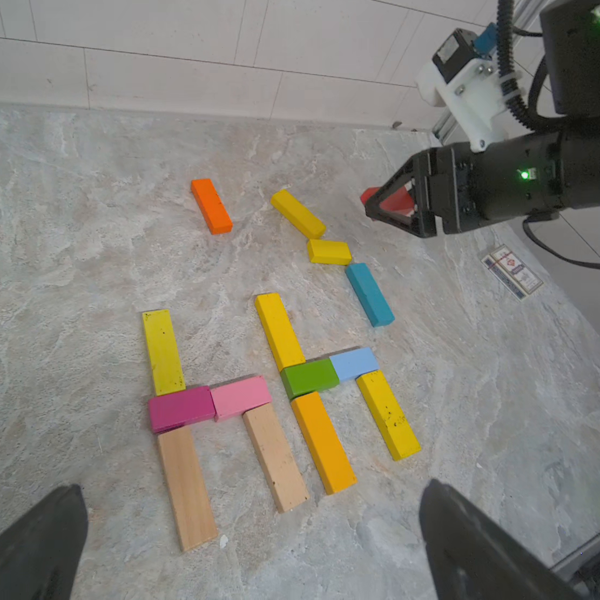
range to the orange block @ (217,220) from gripper tips = 41 cm
the yellow bar @ (167,371) left or right of hand = left
the green block @ (311,376) side relative to gripper (left/right) = right
distance from fingertips to the plain wood block @ (271,445) = 27 cm
sideways move to the short yellow block @ (383,405) = 14 cm to the right
axial distance tip to the yellow bar @ (167,371) = 22 cm
